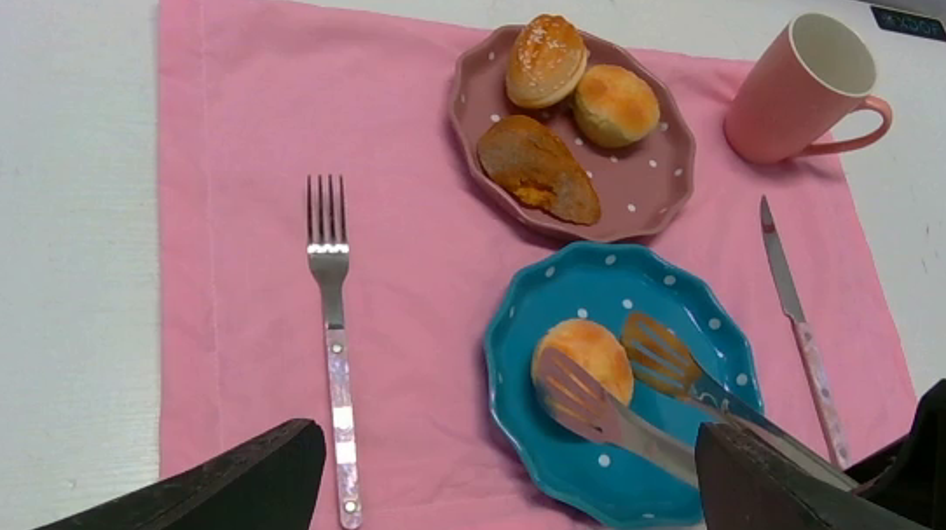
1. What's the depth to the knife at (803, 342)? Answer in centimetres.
About 52.4 centimetres
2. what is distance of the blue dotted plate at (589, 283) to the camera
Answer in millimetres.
About 474 millimetres
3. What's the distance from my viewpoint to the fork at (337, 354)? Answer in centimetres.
About 40.1 centimetres
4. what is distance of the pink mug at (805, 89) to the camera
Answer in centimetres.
About 50.3 centimetres
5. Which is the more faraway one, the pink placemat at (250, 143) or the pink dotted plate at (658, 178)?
The pink dotted plate
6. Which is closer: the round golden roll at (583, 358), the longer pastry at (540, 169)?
The round golden roll
